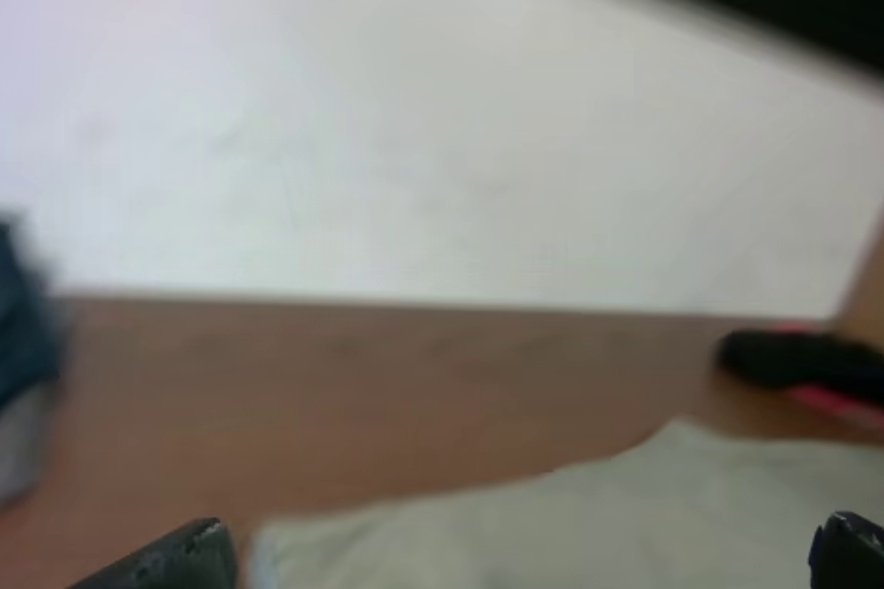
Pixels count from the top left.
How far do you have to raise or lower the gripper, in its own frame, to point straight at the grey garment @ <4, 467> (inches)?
down: 5.1 inches
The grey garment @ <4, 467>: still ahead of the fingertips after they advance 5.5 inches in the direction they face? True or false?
true
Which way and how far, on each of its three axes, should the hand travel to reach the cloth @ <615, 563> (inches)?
right: 2.3 inches, down: 9.2 inches, forward: 8.4 inches
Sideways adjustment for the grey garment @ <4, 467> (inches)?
left: 10.6 inches
